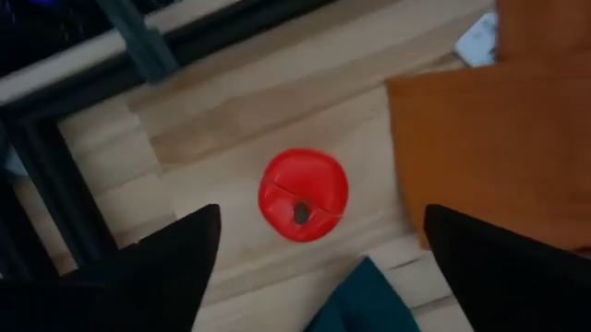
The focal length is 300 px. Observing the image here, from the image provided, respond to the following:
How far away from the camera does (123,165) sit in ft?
0.73

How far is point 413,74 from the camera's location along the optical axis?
21.2 cm

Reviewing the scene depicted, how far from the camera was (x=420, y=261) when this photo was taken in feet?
0.76

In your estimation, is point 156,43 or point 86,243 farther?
point 86,243

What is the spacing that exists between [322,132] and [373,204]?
0.07 m

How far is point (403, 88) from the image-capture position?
212 millimetres

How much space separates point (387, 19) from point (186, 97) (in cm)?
15.3

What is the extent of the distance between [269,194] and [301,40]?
11.3 cm

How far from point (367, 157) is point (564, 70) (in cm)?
13.2

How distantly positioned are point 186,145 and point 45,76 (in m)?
0.11

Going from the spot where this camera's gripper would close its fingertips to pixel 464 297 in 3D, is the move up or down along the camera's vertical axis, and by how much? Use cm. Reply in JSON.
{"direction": "down", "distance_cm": 1.9}

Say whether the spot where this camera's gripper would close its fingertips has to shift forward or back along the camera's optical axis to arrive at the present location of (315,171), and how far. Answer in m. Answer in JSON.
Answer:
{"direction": "forward", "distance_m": 0.063}

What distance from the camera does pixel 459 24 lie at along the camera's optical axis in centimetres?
20.8

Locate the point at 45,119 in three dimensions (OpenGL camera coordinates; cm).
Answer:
(-17.6, 3.5, -20.7)

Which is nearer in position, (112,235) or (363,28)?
(363,28)

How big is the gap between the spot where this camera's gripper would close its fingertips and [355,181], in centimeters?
12.0

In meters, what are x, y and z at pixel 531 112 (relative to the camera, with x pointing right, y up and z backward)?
(0.156, 0.038, -0.198)

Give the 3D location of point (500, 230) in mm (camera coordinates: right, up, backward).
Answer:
(56, -17, -82)

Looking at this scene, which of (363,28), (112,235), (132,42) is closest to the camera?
(132,42)

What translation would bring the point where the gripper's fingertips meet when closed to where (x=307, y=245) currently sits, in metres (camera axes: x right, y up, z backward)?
(-0.002, -0.040, -0.122)

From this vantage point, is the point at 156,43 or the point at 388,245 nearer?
the point at 156,43

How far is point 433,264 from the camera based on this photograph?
232 mm

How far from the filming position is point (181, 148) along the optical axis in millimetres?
222

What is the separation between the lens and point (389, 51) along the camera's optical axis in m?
0.21

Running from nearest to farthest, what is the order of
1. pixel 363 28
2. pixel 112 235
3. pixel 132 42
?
pixel 132 42
pixel 363 28
pixel 112 235

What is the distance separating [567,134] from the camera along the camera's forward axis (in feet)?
0.64

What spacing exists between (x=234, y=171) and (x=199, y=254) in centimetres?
14.0
